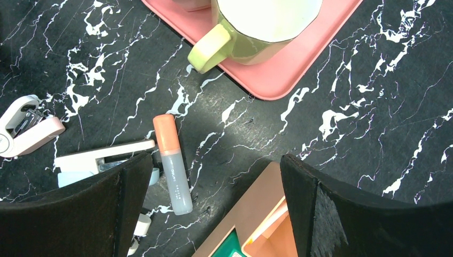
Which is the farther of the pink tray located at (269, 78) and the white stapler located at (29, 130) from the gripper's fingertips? The white stapler
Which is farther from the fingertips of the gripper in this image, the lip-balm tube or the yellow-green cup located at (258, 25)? The lip-balm tube
